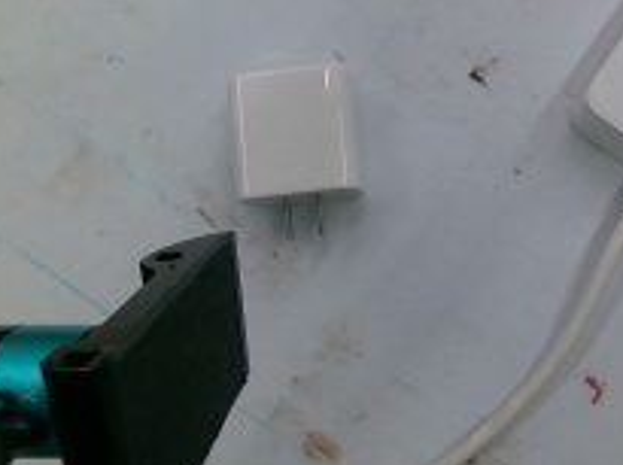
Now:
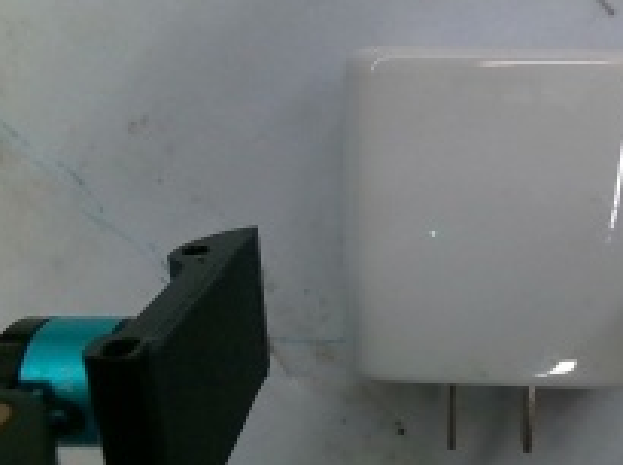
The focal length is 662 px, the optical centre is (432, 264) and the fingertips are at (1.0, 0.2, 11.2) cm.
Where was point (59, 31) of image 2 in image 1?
[109, 96]
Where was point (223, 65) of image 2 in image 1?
[182, 101]
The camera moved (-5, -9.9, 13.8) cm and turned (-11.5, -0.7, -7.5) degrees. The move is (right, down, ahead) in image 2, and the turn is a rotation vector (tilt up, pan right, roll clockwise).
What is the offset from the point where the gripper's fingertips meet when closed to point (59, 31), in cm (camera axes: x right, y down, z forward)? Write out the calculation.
In image 1: (109, 96)
Lens distortion: small
Corrected for the turn = (109, 96) rotated by (11.5, 0.7, 7.5) degrees = (128, -98)
Shift in y = -98 − 31 = -129 px
Pixels from centre = -98 − 264 = -362 px
Depth = (focal length × move down − pixels from centre × move ahead) ÷ shift = (662 × (-9.9) − (-362) × 13.8) ÷ (-129) = (-6553.8 − (-4995.6)) ÷ (-129) = -1558.2 ÷ (-129) = 12.1 cm
Right of the camera = (x − centre x) × depth ÷ focal length = (59 − 432) × 12.1 ÷ 662 = -6.8 cm
Down from the camera = (y − centre y) × depth ÷ focal length = (31 − 264) × 12.1 ÷ 662 = -4.3 cm
Offset = (right, down, depth) − fingertips = (-6.8, -4.3, 12.1) − (1.0, 0.2, 11.2) = (-7.8, -4.5, 0.9) cm
Is that point where the fingertips would close? no
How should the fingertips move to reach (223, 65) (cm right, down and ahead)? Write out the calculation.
In image 1: (182, 101)
Lens distortion: small
Corrected for the turn = (182, 101) rotated by (11.5, 0.7, 7.5) degrees = (206, -82)
Shift in y = -82 − 65 = -147 px
Pixels from centre = -82 − 264 = -346 px
Depth = (focal length × move down − pixels from centre × move ahead) ÷ shift = (662 × (-9.9) − (-346) × 13.8) ÷ (-147) = (-6553.8 − (-4774.8)) ÷ (-147) = -1779 ÷ (-147) = 12.1 cm
Right of the camera = (x − centre x) × depth ÷ focal length = (223 − 432) × 12.1 ÷ 662 = -3.8 cm
Down from the camera = (y − centre y) × depth ÷ focal length = (65 − 264) × 12.1 ÷ 662 = -3.6 cm
Offset = (right, down, depth) − fingertips = (-3.8, -3.6, 12.1) − (1.0, 0.2, 11.2) = (-4.8, -3.8, 0.9) cm
Is that point where the fingertips would close? no
